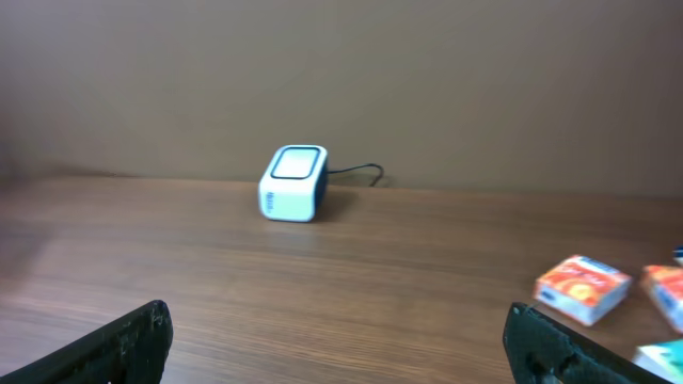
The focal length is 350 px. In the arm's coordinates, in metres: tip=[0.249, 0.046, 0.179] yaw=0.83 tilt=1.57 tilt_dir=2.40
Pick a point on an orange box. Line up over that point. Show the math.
Orange box: pixel (582, 287)
Where the gripper would land: below the image
Error right in the image ≈ 0.220 m
Error up in the image ≈ 0.190 m
Image right, in the arm's axes = (cos(yaw), sin(yaw)) = (cos(0.83), sin(0.83)) = (0.675, 0.738)
Image up, in the arm's axes = (-sin(yaw), cos(yaw)) = (-0.738, 0.675)
Move = error right × image right + error up × image up = 0.220 × (0.675, 0.738) + 0.190 × (-0.738, 0.675) = (0.008, 0.291) m
Target = tip + move = (0.249, 0.046) + (0.008, 0.291) = (0.257, 0.337) m
Distance to move = √(0.008² + 0.291²) = 0.291 m
Lined up before the move (within 0.02 m)? 0.291 ≥ 0.02, so no
